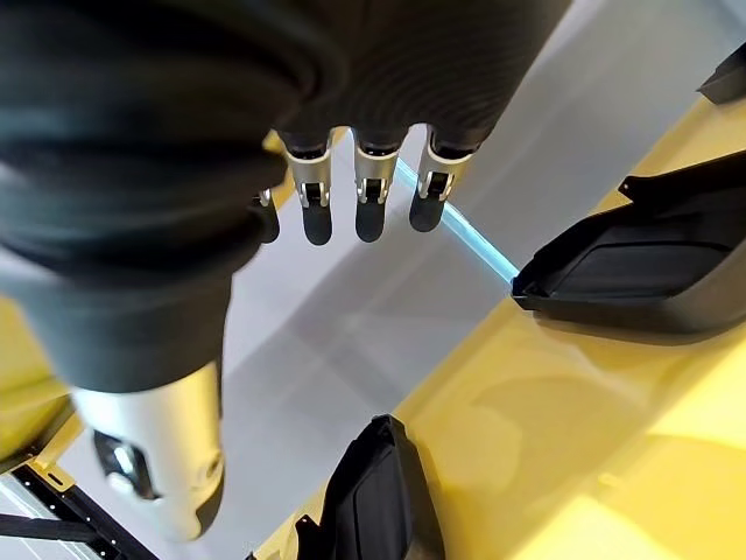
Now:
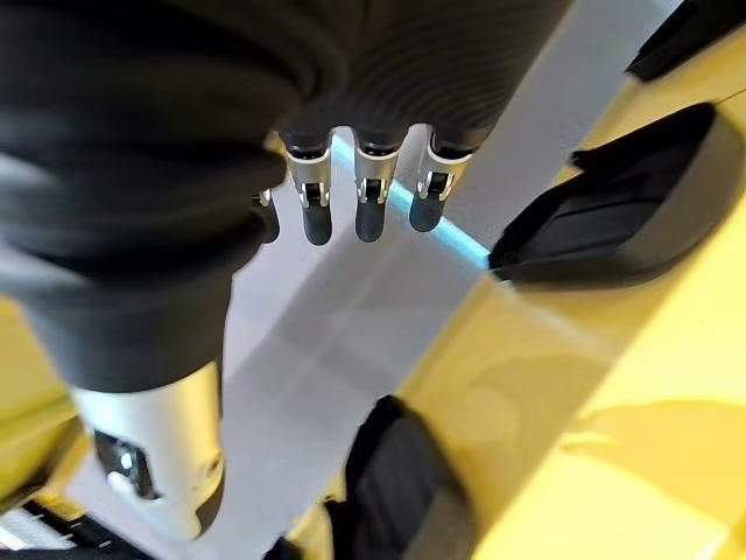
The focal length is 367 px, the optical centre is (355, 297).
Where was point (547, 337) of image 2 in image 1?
[566, 386]
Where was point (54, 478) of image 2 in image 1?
[48, 448]
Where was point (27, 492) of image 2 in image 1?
[22, 459]
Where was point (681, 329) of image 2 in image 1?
[727, 411]
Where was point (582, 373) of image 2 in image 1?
[600, 439]
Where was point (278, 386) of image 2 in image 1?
[283, 380]
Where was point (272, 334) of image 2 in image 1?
[283, 327]
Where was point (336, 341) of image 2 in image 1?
[346, 342]
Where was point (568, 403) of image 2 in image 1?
[579, 471]
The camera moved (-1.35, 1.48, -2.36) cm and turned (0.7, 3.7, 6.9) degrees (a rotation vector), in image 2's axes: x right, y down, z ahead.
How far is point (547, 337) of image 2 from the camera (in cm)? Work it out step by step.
Match in image 1: (566, 386)
Lens distortion: small
Without the rotation = (566, 386) rotated by (-0.7, -3.7, -6.9) degrees = (545, 364)
Shift in y = 364 − 337 = 27 px
Pixels from centre = 364 − 297 = 67 px
Depth = (focal length × move down − pixels from centre × move ahead) / shift = (367 × 1.48 − 67 × (-2.36)) / 27 = (543.16 − (-158.12)) / 27 = 701.28 / 27 = 26.0 cm
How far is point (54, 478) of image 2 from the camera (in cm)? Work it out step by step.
Match in image 1: (48, 448)
Lens distortion: small
Without the rotation = (48, 448) rotated by (-0.7, -3.7, -6.9) degrees = (26, 502)
Shift in x = 26 − 54 = -28 px
Pixels from centre = 26 − 355 = -329 px
Depth = (focal length × move right − pixels from centre × move ahead) / shift = (367 × (-1.35) − (-329) × (-2.36)) / (-28) = (-495.45 − 776.44) / (-28) = -1271.89 / (-28) = 45.4 cm
